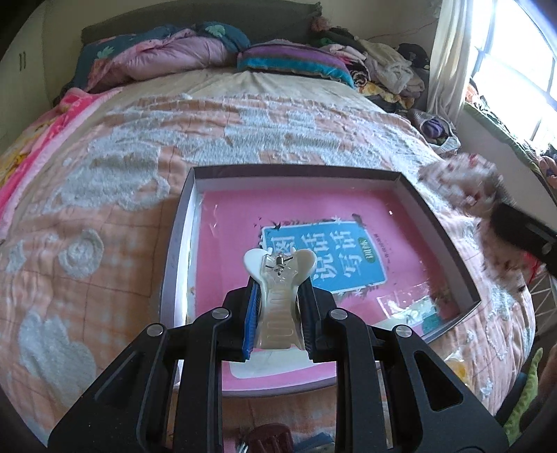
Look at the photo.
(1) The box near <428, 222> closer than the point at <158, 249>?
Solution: no
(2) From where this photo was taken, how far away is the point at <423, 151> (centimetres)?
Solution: 47.0 cm
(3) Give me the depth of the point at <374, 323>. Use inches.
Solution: 6.5 in
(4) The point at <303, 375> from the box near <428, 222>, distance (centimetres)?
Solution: 24.2 cm
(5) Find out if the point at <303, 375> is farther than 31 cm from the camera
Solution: no
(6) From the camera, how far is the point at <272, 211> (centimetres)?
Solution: 24.5 cm
